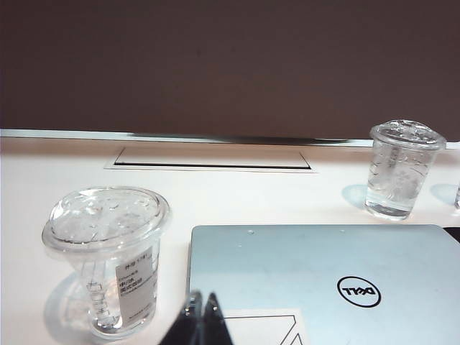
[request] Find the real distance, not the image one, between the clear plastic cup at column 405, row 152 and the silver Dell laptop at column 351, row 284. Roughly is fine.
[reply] That's roughly 8 inches.
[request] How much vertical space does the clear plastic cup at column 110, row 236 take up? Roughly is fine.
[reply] I'd say 4 inches.
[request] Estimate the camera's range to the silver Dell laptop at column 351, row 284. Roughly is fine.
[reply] That's 13 inches.
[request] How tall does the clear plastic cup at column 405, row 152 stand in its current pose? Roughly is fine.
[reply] I'd say 5 inches.
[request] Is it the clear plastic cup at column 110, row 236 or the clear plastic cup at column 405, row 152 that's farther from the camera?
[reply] Probably the clear plastic cup at column 405, row 152.
